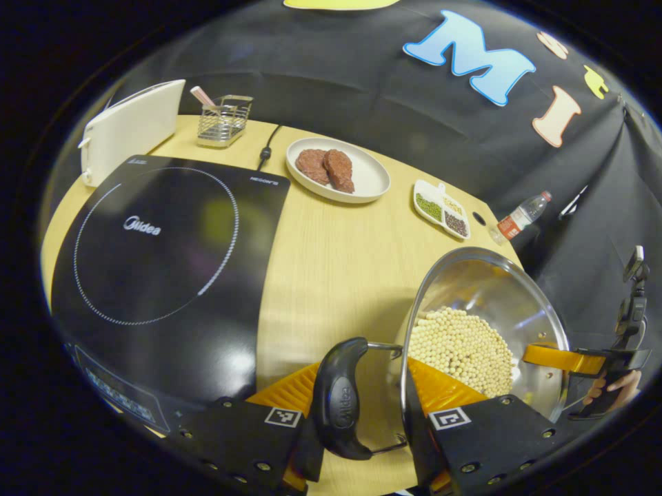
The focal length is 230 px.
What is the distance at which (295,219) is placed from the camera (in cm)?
30.8

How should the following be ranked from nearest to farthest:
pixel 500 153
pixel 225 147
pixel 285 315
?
pixel 285 315 → pixel 225 147 → pixel 500 153

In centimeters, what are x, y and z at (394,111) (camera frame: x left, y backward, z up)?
(-14.6, -45.4, 40.6)

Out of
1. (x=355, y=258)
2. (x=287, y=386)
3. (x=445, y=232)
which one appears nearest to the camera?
(x=287, y=386)

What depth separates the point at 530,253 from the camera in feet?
2.370

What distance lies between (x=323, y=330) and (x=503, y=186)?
83.4 centimetres

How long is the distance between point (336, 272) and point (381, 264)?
0.243ft

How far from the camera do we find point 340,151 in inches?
17.75

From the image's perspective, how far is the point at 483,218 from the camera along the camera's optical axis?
0.579 metres

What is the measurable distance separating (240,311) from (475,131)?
0.728m

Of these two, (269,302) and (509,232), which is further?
(509,232)

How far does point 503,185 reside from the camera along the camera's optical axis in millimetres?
603

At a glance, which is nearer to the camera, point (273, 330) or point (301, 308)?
point (273, 330)

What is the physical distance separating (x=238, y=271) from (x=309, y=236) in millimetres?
134

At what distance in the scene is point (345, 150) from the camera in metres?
0.448

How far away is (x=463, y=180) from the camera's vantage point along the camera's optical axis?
61.9 centimetres

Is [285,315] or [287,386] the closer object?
[287,386]

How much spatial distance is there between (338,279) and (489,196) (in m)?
0.749

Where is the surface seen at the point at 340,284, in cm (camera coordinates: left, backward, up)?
(-1.1, -26.5, -5.0)

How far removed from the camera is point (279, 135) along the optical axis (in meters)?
0.460

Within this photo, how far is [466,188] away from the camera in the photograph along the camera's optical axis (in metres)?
0.645

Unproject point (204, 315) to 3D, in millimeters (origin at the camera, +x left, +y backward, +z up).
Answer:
(102, -145, -57)

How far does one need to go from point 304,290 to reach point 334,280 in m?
0.042
